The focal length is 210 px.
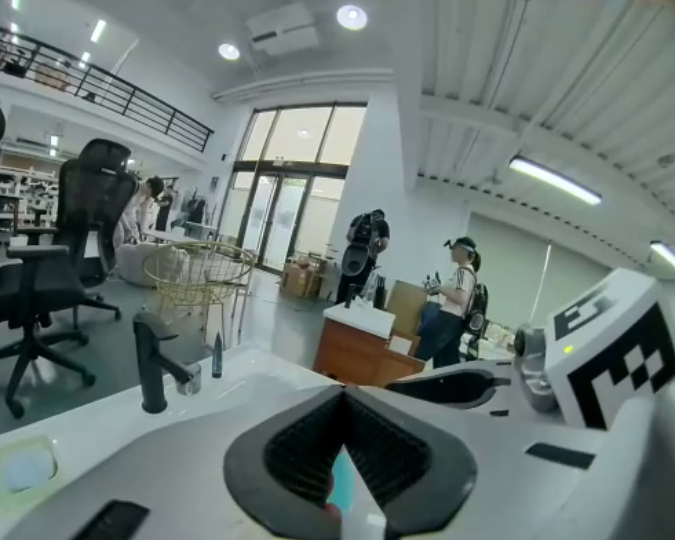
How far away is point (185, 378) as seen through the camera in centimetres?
22.2

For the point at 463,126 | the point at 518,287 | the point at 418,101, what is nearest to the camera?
the point at 418,101

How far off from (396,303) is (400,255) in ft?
2.772

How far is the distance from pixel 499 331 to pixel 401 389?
4.292 metres

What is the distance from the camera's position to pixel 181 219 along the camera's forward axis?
4344 mm

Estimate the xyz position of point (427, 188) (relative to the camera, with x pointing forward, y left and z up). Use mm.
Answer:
(3429, -1589, 1471)

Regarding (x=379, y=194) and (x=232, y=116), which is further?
(x=232, y=116)

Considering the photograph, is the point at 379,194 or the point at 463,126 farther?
the point at 379,194

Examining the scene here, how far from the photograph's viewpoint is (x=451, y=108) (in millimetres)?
1557

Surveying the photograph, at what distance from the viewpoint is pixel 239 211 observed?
4786 millimetres

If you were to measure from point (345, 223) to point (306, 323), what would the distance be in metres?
2.033

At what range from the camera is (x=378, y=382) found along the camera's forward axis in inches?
44.42

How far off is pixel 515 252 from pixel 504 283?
0.594 metres

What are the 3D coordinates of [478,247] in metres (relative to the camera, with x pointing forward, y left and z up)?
(3.298, -2.505, 0.437)

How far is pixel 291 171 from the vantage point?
4.380 metres

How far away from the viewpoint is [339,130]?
4.089 metres

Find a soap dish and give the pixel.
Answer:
(26, 467)

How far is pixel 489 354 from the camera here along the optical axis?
3.023m

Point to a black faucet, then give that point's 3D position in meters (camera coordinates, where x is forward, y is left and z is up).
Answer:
(154, 364), at (0.235, 0.278, -0.138)
